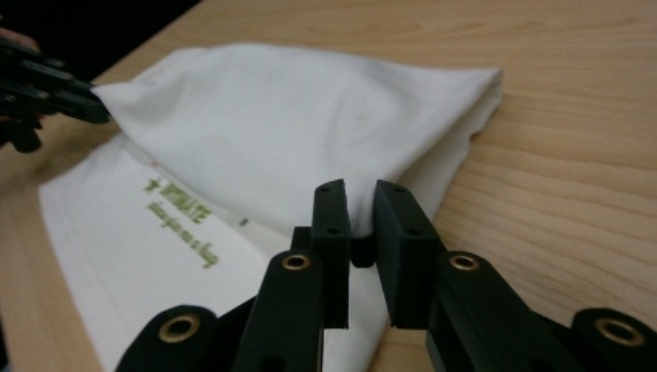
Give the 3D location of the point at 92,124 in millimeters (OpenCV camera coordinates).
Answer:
(-296, -76, 419)

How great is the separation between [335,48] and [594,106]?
0.672ft

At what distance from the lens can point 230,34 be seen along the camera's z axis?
0.445 m

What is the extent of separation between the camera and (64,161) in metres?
0.372

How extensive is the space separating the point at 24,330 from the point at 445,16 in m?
0.367

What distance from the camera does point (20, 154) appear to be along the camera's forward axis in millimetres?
452

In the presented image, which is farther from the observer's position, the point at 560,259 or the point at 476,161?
the point at 476,161

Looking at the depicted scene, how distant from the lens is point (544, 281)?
0.394ft

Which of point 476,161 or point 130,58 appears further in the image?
point 130,58

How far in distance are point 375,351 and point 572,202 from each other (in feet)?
0.322

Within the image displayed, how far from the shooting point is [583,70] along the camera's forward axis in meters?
0.178

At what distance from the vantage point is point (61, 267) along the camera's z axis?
0.239 metres

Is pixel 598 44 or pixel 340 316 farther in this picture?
pixel 598 44

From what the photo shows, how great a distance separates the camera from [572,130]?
0.156 m

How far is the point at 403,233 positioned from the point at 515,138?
0.406 ft

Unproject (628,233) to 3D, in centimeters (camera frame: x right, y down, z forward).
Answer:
(10.8, 1.7, 12.0)

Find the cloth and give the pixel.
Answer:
[310,117]

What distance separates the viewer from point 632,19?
0.189 m
